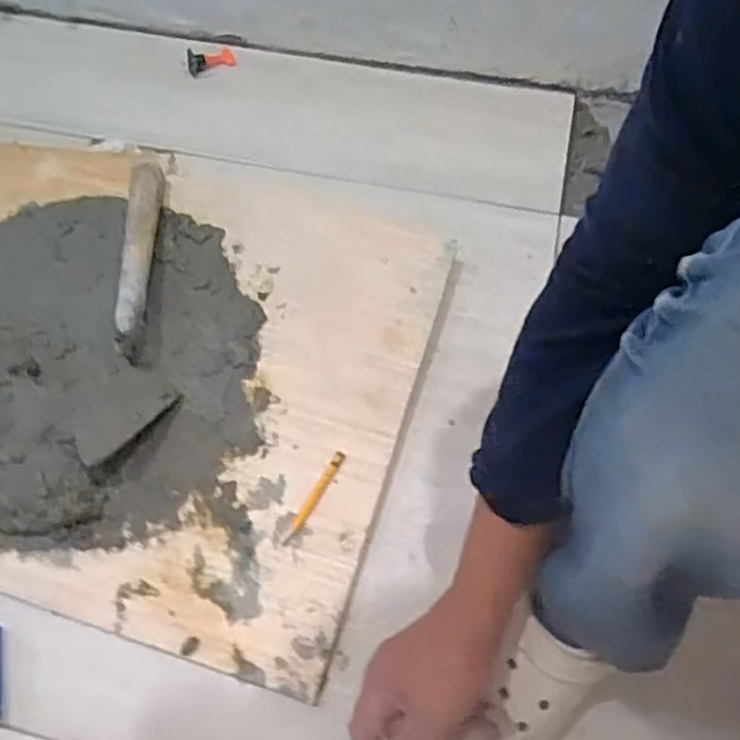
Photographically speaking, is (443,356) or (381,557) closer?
(381,557)

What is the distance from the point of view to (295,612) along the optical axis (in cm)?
60.0

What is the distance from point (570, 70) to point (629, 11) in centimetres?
10.8

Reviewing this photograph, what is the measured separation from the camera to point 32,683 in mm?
591

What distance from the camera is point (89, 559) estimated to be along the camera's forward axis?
62.3cm

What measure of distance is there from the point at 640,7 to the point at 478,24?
186 millimetres

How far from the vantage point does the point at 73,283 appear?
0.736 meters

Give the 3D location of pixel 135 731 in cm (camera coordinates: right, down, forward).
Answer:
(-18.3, 28.1, 57.6)

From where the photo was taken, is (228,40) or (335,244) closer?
(335,244)

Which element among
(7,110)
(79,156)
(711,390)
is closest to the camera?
(711,390)

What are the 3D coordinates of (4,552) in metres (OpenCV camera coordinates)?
(-0.314, 0.156, 0.627)

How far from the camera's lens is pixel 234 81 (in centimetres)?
90.7

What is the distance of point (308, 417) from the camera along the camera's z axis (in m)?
0.674

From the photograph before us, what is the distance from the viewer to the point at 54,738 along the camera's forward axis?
0.575m

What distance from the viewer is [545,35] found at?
0.826 meters

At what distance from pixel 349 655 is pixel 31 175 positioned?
2.010ft

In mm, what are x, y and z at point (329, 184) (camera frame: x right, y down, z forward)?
(-47, -219, 835)

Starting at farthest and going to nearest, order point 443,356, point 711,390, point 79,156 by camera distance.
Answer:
point 79,156 → point 443,356 → point 711,390

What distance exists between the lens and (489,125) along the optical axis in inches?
34.24

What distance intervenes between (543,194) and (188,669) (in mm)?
611

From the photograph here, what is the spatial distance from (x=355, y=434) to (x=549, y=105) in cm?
51.1

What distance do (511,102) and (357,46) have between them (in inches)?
8.24

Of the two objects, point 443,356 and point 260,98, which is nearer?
point 443,356
